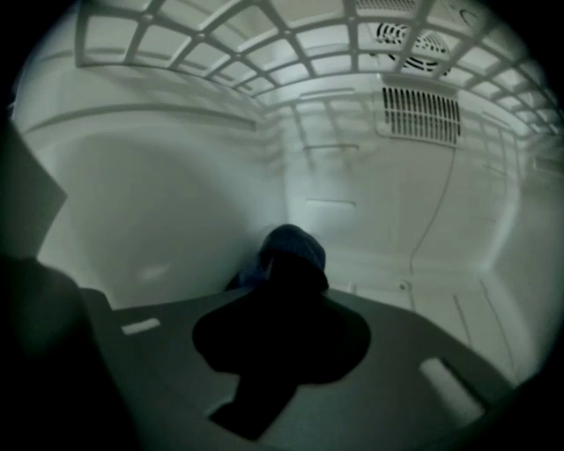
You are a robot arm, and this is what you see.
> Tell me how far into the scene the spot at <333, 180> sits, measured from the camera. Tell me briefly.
It's about 0.135 m away.
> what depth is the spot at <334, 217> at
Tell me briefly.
I'd say 0.151 m.
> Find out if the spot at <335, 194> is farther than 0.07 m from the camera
yes
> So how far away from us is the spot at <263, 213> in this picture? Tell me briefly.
0.143 m from the camera.
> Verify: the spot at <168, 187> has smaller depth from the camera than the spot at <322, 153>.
yes
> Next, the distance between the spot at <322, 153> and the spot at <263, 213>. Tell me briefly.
Close to 0.091 m.
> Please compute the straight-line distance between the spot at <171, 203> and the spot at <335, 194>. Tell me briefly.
It comes to 0.147 m.
